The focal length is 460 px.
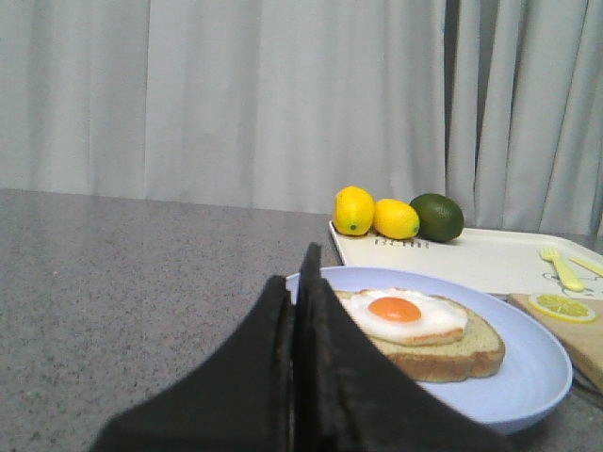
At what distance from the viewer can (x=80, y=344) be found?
33.8cm

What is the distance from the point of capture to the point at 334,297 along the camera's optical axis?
0.106 meters

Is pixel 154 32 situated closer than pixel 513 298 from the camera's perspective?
No

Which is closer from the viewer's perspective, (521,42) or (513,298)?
(513,298)

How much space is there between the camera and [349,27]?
2.442ft

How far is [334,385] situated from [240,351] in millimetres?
18

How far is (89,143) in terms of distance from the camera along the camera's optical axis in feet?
2.484

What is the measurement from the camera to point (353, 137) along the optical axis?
78.6cm

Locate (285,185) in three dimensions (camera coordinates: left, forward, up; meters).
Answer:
(0.028, 0.798, 0.033)

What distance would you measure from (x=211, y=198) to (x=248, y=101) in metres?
0.176

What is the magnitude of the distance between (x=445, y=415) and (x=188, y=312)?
366mm

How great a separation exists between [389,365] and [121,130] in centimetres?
75.8

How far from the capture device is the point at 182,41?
73.0cm

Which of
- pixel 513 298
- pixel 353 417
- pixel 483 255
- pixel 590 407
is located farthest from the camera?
pixel 483 255

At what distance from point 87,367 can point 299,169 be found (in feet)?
1.735

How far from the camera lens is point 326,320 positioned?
9.3 cm

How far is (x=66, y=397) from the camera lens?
0.920 feet

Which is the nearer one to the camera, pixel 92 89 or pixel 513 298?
pixel 513 298

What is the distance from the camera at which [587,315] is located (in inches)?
16.72

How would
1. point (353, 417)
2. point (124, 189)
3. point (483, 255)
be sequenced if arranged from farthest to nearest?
1. point (124, 189)
2. point (483, 255)
3. point (353, 417)

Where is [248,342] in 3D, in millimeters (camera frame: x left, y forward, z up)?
(10, 85, -25)

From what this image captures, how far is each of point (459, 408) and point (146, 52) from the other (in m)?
0.664

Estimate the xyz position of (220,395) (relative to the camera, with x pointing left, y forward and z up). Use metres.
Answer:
(0.012, 0.065, -0.027)
